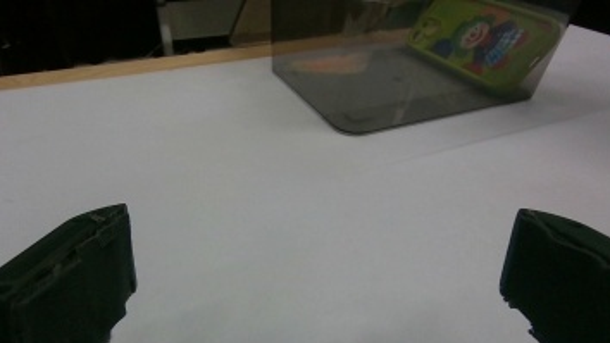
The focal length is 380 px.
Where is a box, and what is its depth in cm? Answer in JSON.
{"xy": [390, 64], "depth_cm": 26.9}
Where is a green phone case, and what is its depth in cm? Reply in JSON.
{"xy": [486, 38], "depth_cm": 29.0}
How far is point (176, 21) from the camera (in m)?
1.57
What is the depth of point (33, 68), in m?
1.47
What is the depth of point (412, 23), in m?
0.25
